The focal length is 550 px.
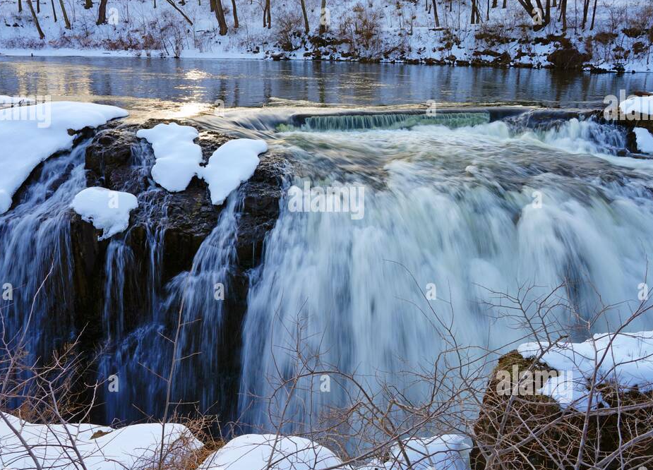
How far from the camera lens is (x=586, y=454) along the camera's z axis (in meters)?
3.07

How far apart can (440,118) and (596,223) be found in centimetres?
519

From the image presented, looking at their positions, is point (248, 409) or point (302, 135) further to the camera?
point (302, 135)

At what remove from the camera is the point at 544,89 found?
17899 millimetres

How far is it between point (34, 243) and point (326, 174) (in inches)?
152

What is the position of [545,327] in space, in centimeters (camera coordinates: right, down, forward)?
(135, 57, 340)

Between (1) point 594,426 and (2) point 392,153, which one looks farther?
(2) point 392,153

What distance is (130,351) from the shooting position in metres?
6.51

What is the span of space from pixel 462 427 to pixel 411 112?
9.14 m

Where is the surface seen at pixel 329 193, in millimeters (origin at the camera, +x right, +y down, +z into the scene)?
(38, -564, 7432)

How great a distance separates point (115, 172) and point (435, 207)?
14.2 ft

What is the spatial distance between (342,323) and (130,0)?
158ft

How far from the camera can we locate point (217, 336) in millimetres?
6287

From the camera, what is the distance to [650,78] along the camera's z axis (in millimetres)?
22196

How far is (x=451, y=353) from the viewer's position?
5.87 m

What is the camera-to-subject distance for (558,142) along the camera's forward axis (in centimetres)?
1087

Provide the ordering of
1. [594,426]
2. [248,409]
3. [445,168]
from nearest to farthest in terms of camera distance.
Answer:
[594,426] → [248,409] → [445,168]

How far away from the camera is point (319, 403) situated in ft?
18.4

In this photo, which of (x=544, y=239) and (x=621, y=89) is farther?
(x=621, y=89)

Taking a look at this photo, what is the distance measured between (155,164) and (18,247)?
1940 mm

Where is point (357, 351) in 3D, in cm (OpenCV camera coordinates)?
(34, 128, 606)

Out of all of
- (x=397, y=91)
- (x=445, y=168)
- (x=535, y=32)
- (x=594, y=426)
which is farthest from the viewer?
(x=535, y=32)

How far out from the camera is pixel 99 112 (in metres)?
8.76
